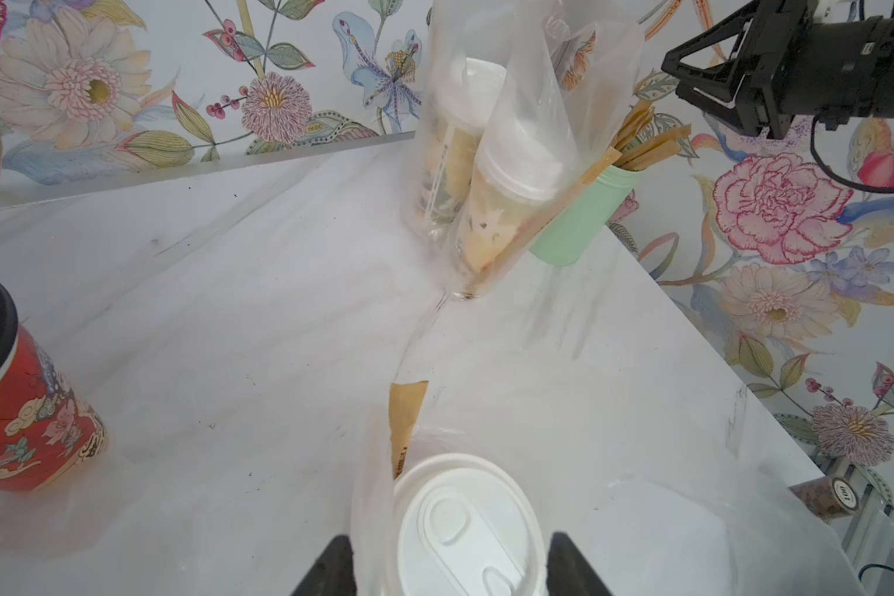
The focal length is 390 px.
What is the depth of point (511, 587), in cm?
18.1
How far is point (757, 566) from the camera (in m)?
0.43
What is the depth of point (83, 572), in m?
0.27
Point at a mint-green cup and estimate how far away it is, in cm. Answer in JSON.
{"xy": [565, 237], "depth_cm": 51.9}
